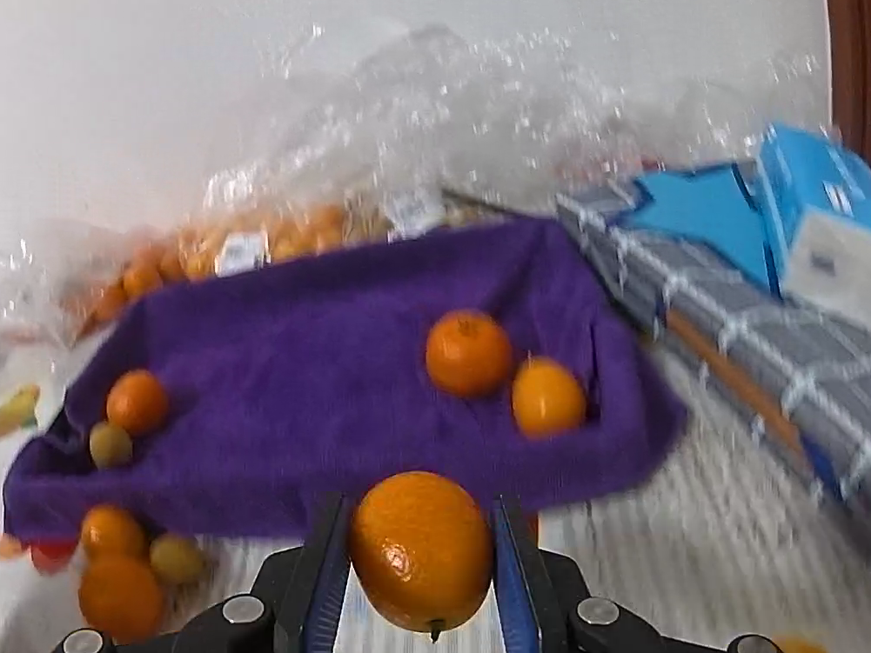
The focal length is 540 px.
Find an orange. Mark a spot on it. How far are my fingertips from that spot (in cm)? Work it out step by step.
Where the fingertips would meet: pixel (425, 520), depth ≈ 12.9 cm
Orange: pixel (421, 541), depth ≈ 10.2 cm
Forward = object depth - fingertip depth = 10.2 - 12.9 = -2.7 cm
Right of the fingertips ≈ -0.1 cm
Down from the fingertips ≈ -0.3 cm
Straight-line distance = √(forward² + right² + down²) = √((-2.7)² + (-0.1)² + (-0.3)²) = 2.7 cm
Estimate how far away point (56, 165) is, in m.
0.484
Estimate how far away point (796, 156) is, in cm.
25.0
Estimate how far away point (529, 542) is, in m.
0.096
